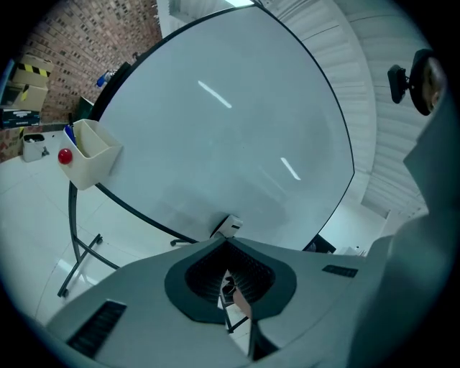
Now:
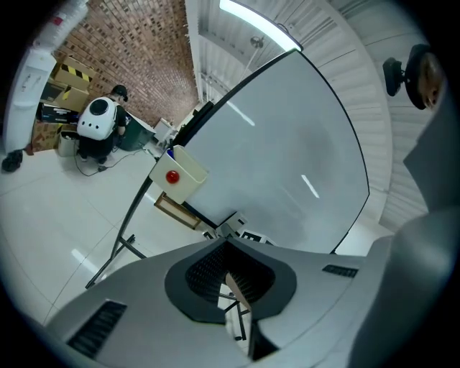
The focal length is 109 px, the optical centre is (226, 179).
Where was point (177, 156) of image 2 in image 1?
[82, 133]
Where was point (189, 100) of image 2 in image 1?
hidden
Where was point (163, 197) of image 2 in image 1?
hidden
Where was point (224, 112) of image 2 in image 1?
[140, 70]
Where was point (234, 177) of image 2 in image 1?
[155, 151]
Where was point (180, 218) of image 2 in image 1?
hidden
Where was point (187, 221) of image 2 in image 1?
hidden
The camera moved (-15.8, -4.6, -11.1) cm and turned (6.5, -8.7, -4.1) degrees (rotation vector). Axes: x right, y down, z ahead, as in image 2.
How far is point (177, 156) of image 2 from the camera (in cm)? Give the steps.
Same point in image 1: (82, 133)
Lens distortion: too large to triangulate
Depth by eye ≈ 28.2 cm
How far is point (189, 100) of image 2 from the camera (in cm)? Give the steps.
Same point in image 1: hidden, so can't triangulate
Depth by eye ≈ 362.8 cm
